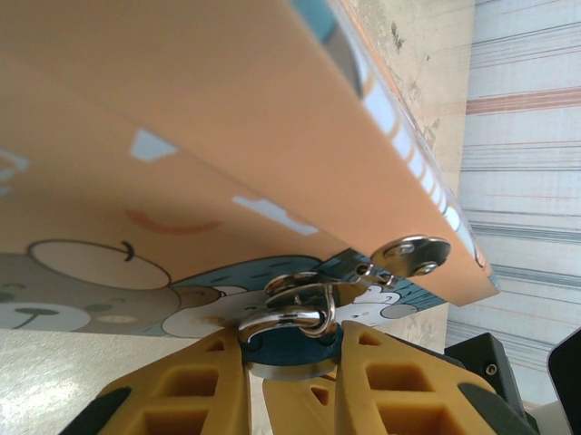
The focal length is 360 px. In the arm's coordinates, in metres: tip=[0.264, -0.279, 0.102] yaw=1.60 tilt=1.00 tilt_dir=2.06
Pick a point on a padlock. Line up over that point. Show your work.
Padlock: pixel (290, 344)
Going straight down, the gripper lands at: (118, 289)
Offset right in the image ≈ -0.010 m, ignoring height (the point only appears right of the landing spot because of the viewpoint)
Offset up in the image ≈ 0.005 m, ignoring height (the point only appears below the landing spot because of the viewpoint)
Image right, in the arm's axes = (cos(yaw), sin(yaw)) = (cos(1.60), sin(1.60)) = (-0.029, 1.000)
Image up, in the arm's axes = (-sin(yaw), cos(yaw)) = (-1.000, -0.029)
Move = offset right × image right + offset up × image up = -0.010 × (-0.029, 1.000) + 0.005 × (-1.000, -0.029) = (-0.005, -0.010) m
New position = tip + move = (0.264, -0.279) + (-0.005, -0.010) = (0.259, -0.289) m
Distance to move = √((-0.005)² + (-0.010)²) = 0.011 m
Already lined up (within 0.02 m)? 0.011 < 0.02, so yes
